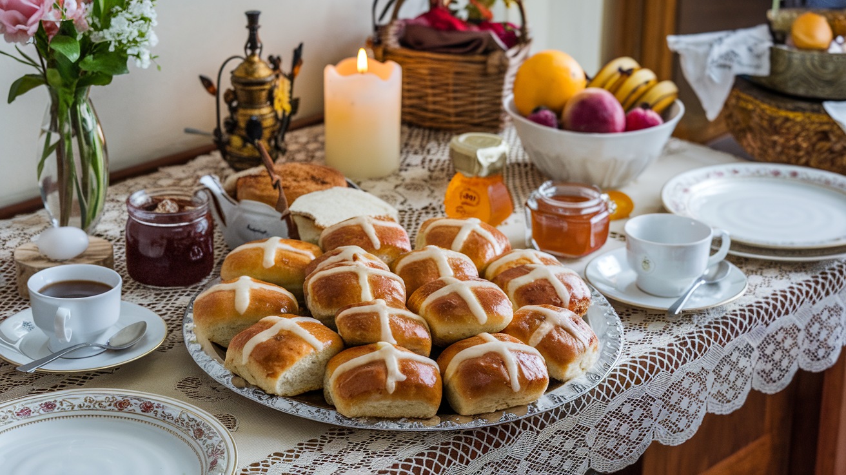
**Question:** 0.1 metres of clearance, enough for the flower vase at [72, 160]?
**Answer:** yes

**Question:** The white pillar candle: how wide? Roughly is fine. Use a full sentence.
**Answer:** The white pillar candle measures 0.1 metres across.

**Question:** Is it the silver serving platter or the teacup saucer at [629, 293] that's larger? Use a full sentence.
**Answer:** Taking the silver serving platter and the teacup saucer at [629, 293] at their real sizes, the bigger is the silver serving platter.

